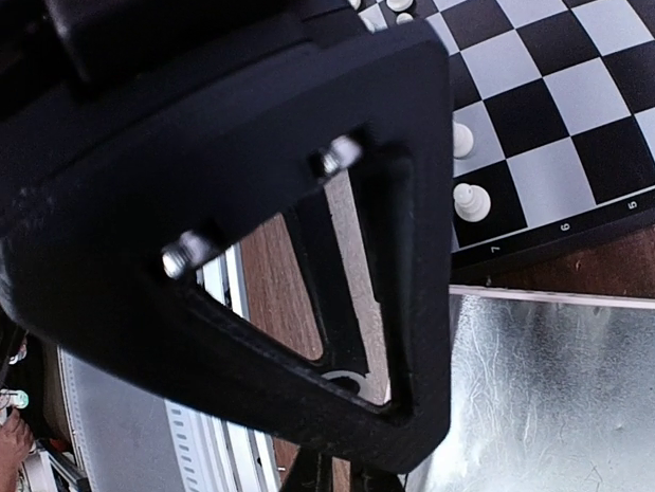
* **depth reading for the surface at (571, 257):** 133 millimetres
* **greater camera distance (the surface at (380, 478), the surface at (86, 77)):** The surface at (380, 478)
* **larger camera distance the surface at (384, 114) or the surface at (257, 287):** The surface at (257, 287)
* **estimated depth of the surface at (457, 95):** 154 millimetres
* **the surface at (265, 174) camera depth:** 41 millimetres
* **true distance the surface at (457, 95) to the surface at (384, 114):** 133 millimetres
